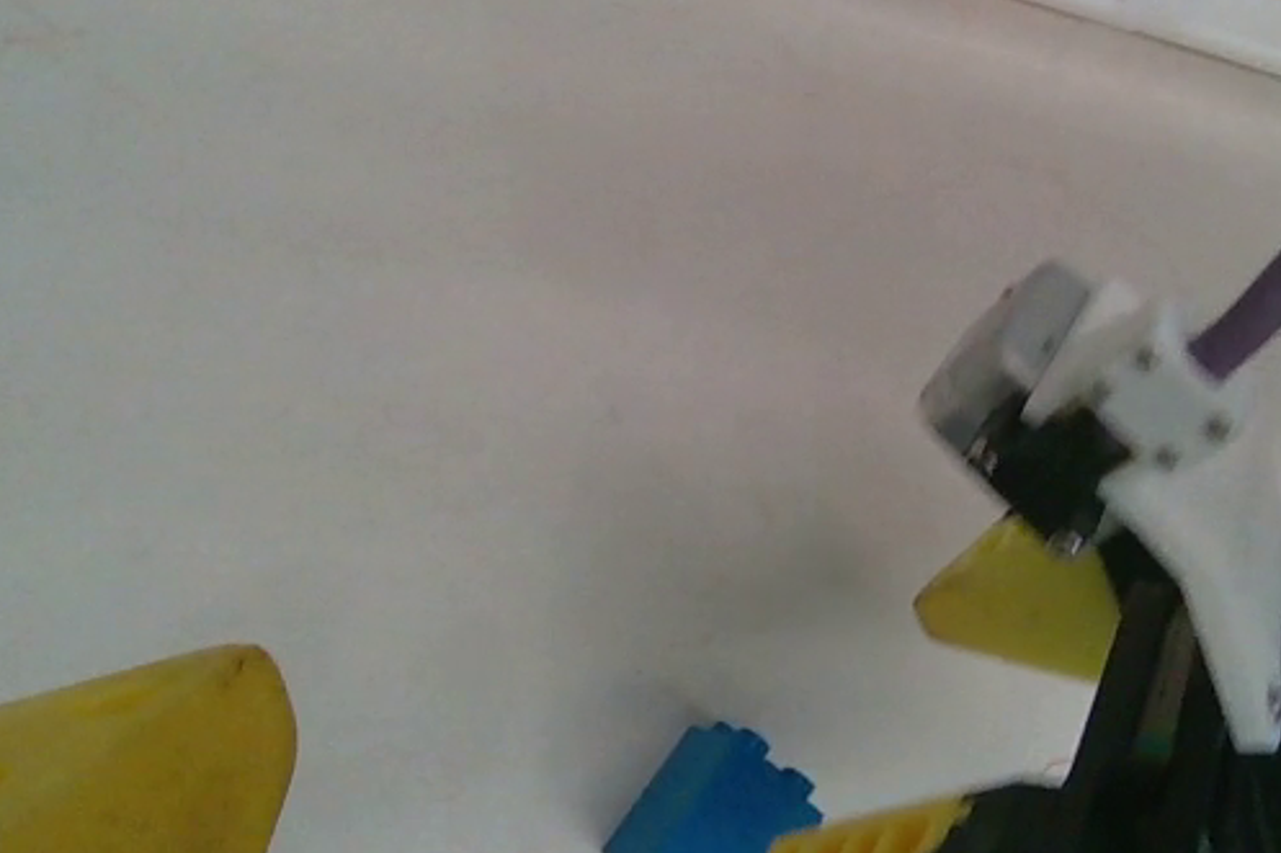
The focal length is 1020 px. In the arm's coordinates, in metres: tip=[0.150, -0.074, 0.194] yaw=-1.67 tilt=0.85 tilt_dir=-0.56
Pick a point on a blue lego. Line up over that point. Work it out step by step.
Blue lego: pixel (692, 841)
Where the gripper would land: (463, 651)
Offset right in the image ≈ 0.050 m
Offset up in the image ≈ -0.042 m
Image right, in the arm's axes = (cos(yaw), sin(yaw)) = (cos(-1.67), sin(-1.67)) = (-0.099, -0.995)
Image up, in the arm's axes = (-sin(yaw), cos(yaw)) = (0.995, -0.099)
Move = offset right × image right + offset up × image up = 0.050 × (-0.099, -0.995) + (-0.042) × (0.995, -0.099) = (-0.047, -0.046) m
Target = tip + move = (0.150, -0.074) + (-0.047, -0.046) = (0.103, -0.120) m
Length of the move = √((-0.047)² + (-0.046)²) = 0.066 m
Already lined up (within 0.02 m)? 0.066 ≥ 0.02, so no
